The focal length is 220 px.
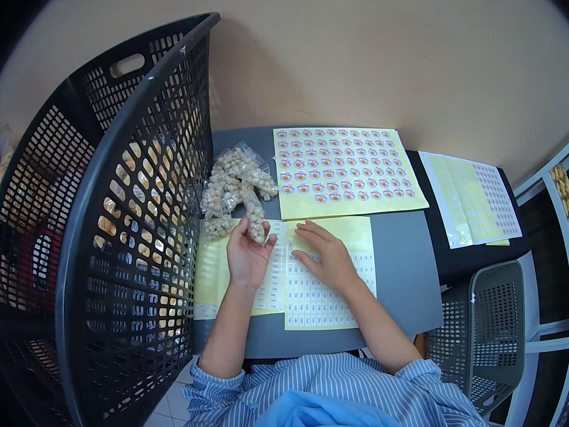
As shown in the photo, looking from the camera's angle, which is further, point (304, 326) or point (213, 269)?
point (213, 269)

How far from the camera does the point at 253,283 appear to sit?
30.7 cm

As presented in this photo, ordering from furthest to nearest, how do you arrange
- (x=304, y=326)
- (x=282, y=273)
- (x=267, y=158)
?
(x=267, y=158), (x=282, y=273), (x=304, y=326)

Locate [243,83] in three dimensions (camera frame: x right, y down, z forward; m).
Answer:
(-0.090, -0.276, 0.399)

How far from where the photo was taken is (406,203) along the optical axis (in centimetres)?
42.2

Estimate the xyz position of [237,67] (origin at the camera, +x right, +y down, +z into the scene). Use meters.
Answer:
(-0.098, -0.293, 0.362)

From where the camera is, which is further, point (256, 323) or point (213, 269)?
point (213, 269)

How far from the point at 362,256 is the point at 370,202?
0.377 feet

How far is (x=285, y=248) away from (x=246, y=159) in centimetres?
19.1

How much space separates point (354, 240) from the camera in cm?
39.4

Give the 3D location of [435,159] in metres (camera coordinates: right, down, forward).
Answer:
(0.490, -0.185, 0.578)

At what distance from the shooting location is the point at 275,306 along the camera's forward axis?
34.3 cm

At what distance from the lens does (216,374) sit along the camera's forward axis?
0.246 meters

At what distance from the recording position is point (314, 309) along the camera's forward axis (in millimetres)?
344

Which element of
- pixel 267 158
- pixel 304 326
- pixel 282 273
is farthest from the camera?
pixel 267 158

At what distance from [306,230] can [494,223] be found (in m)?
0.682

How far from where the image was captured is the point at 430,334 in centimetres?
63.2

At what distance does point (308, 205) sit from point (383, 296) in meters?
0.224

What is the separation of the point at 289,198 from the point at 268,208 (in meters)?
0.045

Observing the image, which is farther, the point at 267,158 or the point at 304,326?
the point at 267,158

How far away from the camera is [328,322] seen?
333 millimetres

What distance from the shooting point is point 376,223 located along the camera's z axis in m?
0.409

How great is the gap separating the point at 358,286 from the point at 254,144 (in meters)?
0.378
